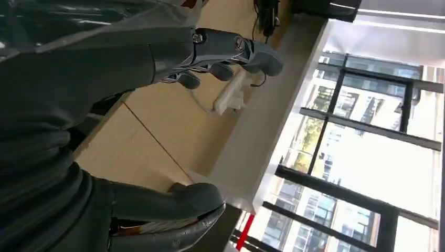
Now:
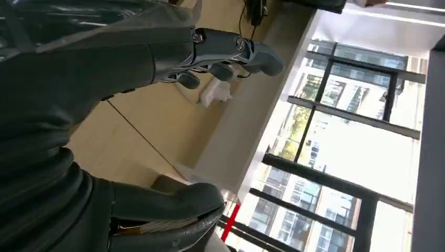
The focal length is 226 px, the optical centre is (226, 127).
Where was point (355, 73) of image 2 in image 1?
[368, 84]
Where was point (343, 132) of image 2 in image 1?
[358, 144]
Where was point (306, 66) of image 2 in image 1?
[317, 78]
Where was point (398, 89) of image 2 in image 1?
[414, 99]
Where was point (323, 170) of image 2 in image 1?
[338, 184]
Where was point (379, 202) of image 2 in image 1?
[399, 218]
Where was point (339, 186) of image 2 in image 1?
[356, 199]
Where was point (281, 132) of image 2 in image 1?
[293, 144]
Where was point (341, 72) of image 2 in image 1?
[353, 83]
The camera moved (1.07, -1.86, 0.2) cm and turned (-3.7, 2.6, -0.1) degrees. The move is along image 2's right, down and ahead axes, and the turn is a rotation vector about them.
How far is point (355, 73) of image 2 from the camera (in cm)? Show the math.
Same point in image 1: (368, 84)
Lens distortion: small
Corrected for the turn = (368, 84) rotated by (3.7, -2.6, 0.1) degrees = (356, 70)
Shift in y = 70 - 73 = -3 px, too small to triangulate
Depth ≈ 166.7 cm
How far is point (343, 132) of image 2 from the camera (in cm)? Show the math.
Same point in image 1: (358, 144)
Lens distortion: small
Corrected for the turn = (358, 144) rotated by (3.7, -2.6, 0.1) degrees = (344, 129)
Shift in y = 129 - 132 = -3 px, too small to triangulate
Depth ≈ 160.9 cm
